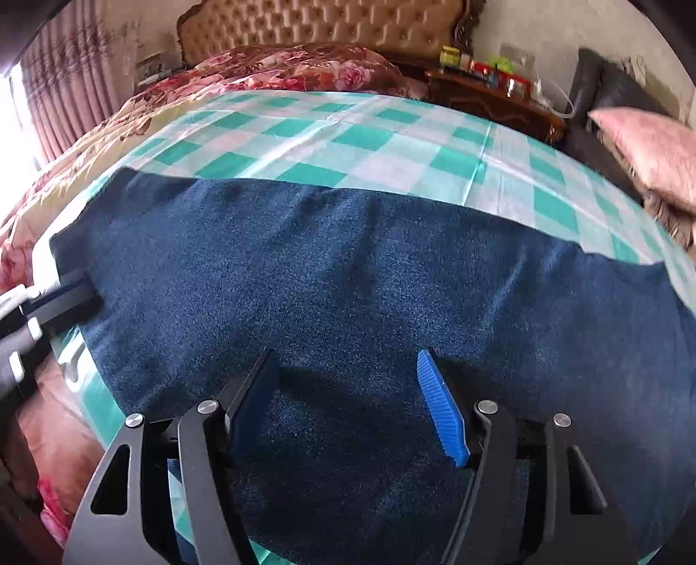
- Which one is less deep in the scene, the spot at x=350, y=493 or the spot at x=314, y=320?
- the spot at x=350, y=493
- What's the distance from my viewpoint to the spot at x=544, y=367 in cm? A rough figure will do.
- 12 cm
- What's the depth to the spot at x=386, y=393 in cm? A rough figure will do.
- 11 cm
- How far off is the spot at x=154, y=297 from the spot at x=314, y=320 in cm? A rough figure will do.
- 12 cm
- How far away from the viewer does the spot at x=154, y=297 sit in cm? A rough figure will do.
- 15 cm
